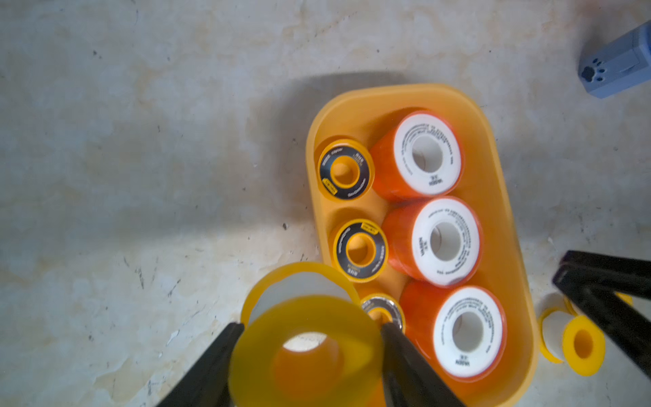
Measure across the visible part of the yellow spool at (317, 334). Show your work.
Actual size ≈ 4.6 cm
Edges: (242, 334), (379, 334)
Apparent size = 379 - 242 = 137 px
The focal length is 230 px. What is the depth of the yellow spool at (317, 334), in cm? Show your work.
Distance from the camera = focal length · actual size / apparent size = 230 · 4.6 / 137 = 7.7 cm
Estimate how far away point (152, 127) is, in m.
0.209
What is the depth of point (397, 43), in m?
0.264
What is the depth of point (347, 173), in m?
0.221
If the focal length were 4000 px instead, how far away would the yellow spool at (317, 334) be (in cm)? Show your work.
Distance from the camera = focal length · actual size / apparent size = 4000 · 4.6 / 137 = 134.3 cm
